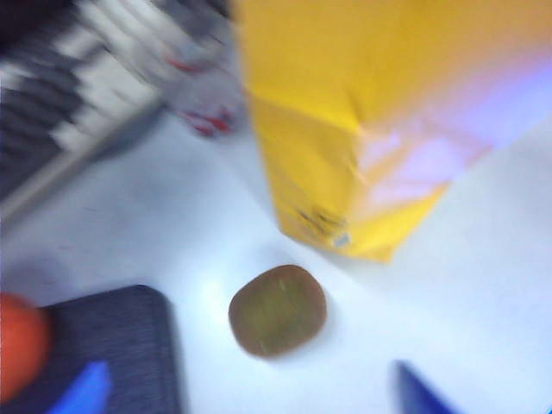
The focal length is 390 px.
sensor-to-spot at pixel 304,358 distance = 30 cm.
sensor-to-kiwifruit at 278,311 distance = 27 cm.
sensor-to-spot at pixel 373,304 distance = 31 cm.
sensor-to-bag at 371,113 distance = 13 cm.
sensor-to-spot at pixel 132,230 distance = 37 cm.
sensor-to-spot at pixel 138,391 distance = 29 cm.
